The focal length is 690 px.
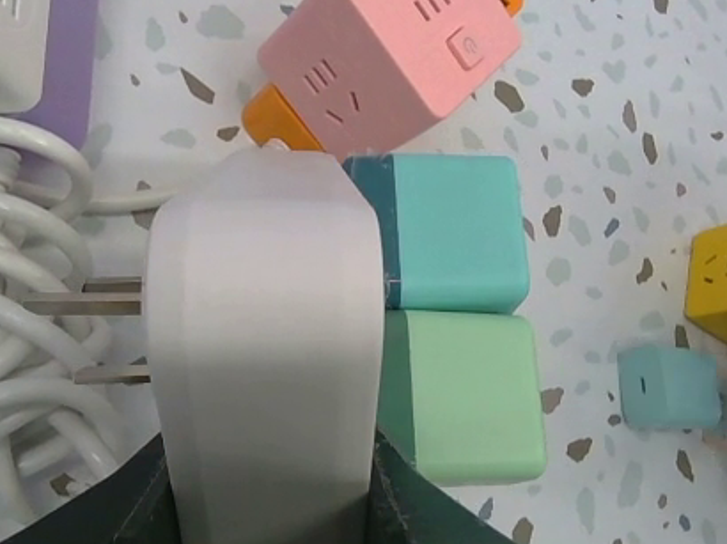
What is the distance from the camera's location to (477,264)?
170 mm

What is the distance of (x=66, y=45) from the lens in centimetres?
21.5

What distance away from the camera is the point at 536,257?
0.366 m

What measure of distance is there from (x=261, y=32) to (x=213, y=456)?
0.254m

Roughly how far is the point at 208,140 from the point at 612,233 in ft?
0.782

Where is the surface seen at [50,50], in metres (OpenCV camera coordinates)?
(-0.094, -0.066, 0.204)

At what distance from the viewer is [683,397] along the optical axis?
1.180ft

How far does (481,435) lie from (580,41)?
0.336m

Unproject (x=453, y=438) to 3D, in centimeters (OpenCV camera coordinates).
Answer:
(2.0, 3.8, 15.5)

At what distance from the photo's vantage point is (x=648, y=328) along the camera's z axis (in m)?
0.400

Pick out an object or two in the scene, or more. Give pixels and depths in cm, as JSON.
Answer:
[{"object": "mint-green plug", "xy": [461, 397], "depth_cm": 15.9}, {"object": "white socket block", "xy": [266, 330], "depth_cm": 8.4}, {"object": "teal plug", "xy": [456, 233], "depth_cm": 17.2}]

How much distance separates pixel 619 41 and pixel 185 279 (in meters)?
0.431

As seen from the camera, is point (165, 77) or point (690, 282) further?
point (690, 282)

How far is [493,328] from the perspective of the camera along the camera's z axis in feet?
0.548

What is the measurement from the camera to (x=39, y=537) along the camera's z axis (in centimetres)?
7.9

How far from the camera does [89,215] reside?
25.0cm

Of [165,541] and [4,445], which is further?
[4,445]

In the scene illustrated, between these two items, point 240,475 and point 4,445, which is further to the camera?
point 4,445
